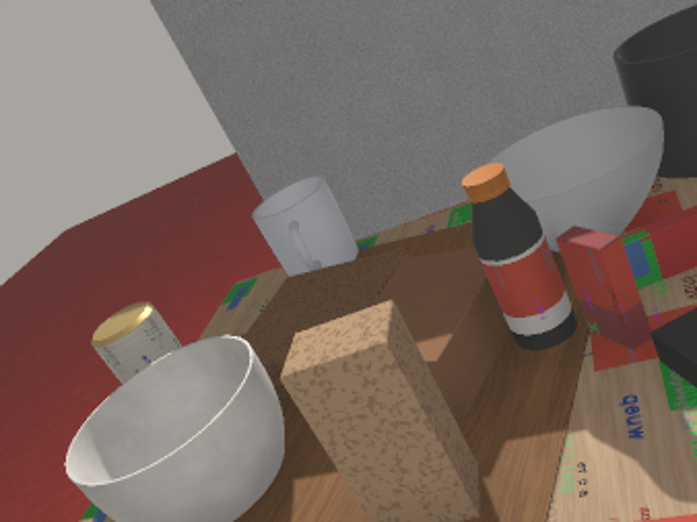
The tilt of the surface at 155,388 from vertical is 3°.
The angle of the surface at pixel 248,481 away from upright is 19°.
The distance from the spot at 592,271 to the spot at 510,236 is 0.058 meters.
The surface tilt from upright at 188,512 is 13°.
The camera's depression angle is 22°.
